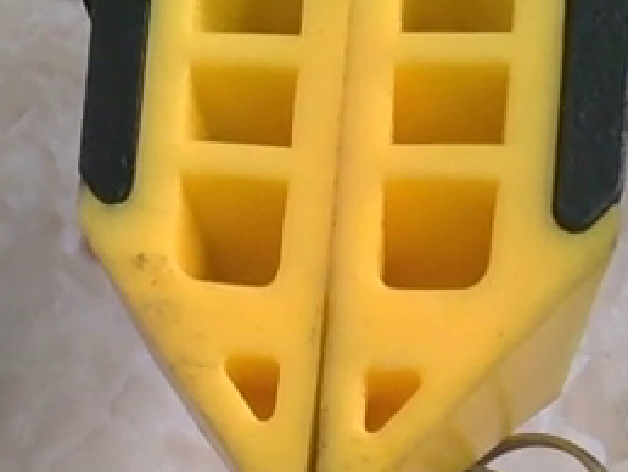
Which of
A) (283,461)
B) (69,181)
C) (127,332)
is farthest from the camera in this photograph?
(69,181)

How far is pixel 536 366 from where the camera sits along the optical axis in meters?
0.093

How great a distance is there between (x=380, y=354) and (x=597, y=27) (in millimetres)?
35

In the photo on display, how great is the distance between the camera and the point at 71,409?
0.320 m

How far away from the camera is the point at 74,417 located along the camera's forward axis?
31.7 cm

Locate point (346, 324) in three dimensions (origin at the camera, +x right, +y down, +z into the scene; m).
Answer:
(0.003, 0.008, 0.087)

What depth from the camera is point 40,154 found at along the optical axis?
417 mm

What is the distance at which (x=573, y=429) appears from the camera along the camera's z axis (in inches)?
13.09

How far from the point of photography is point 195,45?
3.71 inches

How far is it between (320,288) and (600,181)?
0.087ft

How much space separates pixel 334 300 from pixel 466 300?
0.46 inches

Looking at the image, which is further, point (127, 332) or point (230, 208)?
point (127, 332)

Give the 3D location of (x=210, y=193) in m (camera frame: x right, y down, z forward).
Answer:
(-0.010, -0.004, 0.093)

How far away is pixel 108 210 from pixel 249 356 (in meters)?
0.020

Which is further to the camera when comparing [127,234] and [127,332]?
[127,332]

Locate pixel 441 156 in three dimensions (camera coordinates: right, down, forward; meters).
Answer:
(0.012, -0.007, 0.089)

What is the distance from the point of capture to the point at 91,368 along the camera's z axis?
33.3 centimetres

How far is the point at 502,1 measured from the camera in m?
0.094

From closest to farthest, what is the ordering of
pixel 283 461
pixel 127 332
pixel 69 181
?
pixel 283 461 < pixel 127 332 < pixel 69 181

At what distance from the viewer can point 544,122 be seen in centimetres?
8.8
